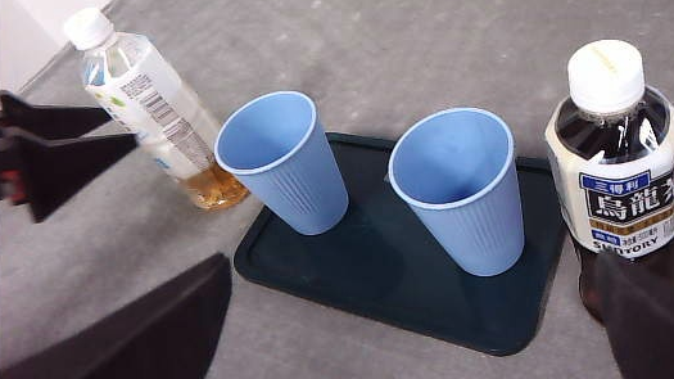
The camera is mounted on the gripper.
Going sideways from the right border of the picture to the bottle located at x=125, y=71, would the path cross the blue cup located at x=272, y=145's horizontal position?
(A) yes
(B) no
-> A
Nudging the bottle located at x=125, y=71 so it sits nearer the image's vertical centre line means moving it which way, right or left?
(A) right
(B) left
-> A
